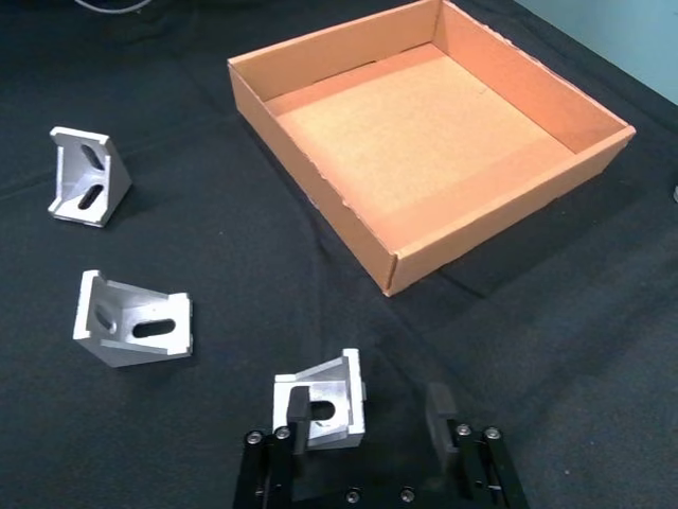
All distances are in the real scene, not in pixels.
Input: The spot at pixel (163, 52) from the spot at pixel (369, 281), distance?
Output: Estimated: 284 mm.
Input: Compute the depth of the spot at pixel (582, 203) in camera coordinates.
Output: It's roughly 291 mm from the lens.
Input: Distance from camera to the spot at pixel (557, 416): does it exceed 300 mm?
Output: No
Input: Camera-to-spot at pixel (344, 90) range?
Output: 344 mm or so.
Input: How far is it from the spot at pixel (582, 203) over to the spot at pixel (533, 72)?
Output: Best guess: 109 mm.
Input: Need depth of the spot at pixel (163, 52) from the camera.
Output: Its depth is about 364 mm.
Input: Tell me if the spot at pixel (369, 281) is nearer to the camera than 100 mm.
Output: No
